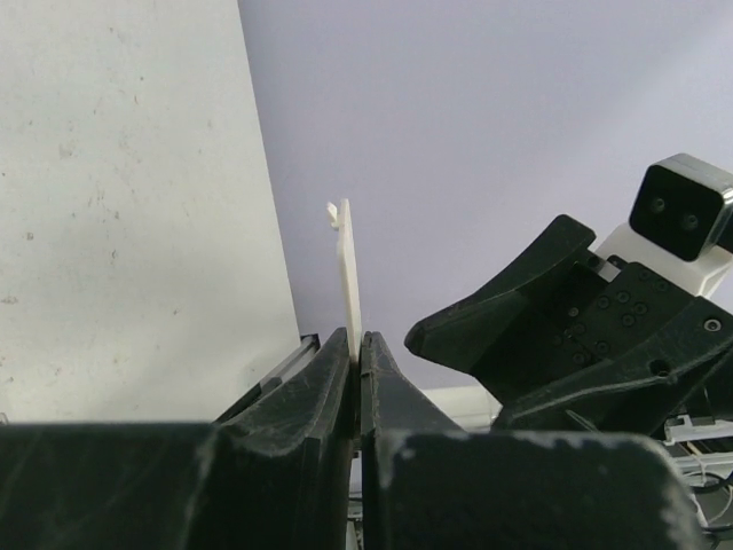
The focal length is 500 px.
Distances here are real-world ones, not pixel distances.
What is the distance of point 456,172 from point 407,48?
0.211m

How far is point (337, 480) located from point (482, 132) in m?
0.766

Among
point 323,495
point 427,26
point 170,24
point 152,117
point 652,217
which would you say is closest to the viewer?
point 323,495

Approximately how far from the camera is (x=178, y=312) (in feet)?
1.529

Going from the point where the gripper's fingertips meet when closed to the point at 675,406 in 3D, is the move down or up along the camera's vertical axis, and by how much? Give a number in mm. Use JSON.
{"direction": "down", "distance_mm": 37}

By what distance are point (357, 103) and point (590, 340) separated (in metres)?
0.662

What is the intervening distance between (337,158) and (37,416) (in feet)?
2.023

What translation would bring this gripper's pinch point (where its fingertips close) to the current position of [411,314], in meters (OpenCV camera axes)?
(0.080, 0.049, 0.697)

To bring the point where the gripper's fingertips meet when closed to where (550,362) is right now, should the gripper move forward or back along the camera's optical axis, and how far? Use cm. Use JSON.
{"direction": "forward", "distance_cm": 10.1}

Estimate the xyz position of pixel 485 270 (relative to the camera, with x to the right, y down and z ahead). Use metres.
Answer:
(0.198, -0.007, 0.820)

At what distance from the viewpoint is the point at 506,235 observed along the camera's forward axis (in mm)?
806

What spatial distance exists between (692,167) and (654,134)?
62.7 centimetres

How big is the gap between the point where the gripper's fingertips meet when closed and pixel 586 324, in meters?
0.148

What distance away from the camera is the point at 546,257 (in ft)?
0.830

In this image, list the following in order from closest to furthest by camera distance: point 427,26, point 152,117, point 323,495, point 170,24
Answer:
1. point 323,495
2. point 152,117
3. point 170,24
4. point 427,26

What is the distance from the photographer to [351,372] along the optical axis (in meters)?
0.129

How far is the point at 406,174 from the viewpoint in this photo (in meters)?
0.814

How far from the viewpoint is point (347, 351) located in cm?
12.4

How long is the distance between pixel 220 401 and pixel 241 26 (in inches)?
24.31

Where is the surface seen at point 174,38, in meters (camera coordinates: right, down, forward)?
(-0.207, -0.255, 0.539)

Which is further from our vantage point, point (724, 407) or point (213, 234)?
point (213, 234)

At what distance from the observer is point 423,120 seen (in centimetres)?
80.0

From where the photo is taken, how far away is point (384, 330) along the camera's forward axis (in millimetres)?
856

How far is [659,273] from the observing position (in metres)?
0.248

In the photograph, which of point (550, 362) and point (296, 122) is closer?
point (550, 362)

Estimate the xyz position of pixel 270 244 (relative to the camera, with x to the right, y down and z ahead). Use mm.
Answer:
(-140, -45, 735)

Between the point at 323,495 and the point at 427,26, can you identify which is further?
the point at 427,26
